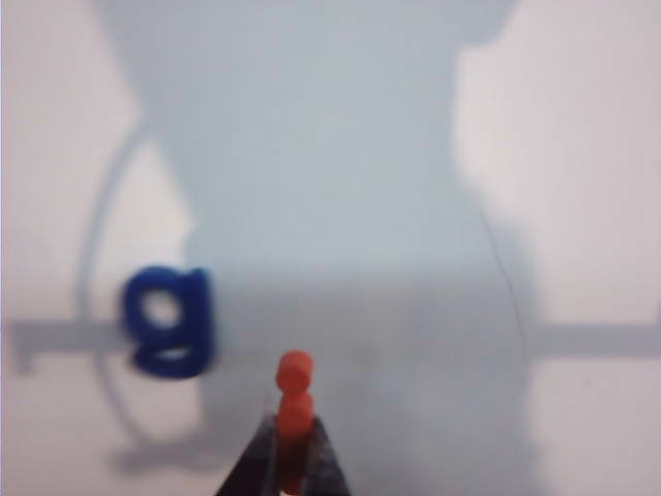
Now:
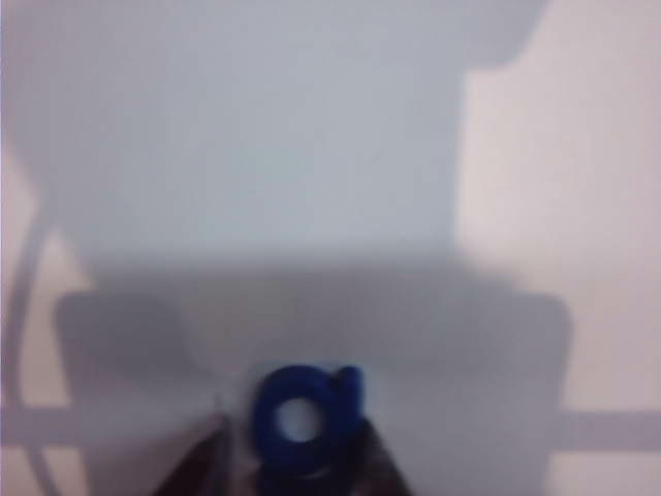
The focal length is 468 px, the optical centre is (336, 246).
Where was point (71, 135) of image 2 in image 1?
out of view
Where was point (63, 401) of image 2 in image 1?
out of view
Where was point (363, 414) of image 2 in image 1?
[210, 307]
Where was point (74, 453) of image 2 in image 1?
out of view
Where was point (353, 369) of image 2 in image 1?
[201, 270]
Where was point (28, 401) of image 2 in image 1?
out of view
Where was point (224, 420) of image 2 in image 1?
on the gripper
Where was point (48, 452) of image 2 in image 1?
out of view
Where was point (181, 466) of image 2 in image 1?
on the gripper
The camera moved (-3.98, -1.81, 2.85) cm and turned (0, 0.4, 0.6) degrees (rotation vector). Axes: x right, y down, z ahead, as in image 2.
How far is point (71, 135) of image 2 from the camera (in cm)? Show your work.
Match in image 1: out of view, so can't triangulate
Depth by eye ≈ 8.2 cm
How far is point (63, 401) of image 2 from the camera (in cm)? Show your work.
Match in image 1: out of view, so can't triangulate
Depth by eye ≈ 9.7 cm
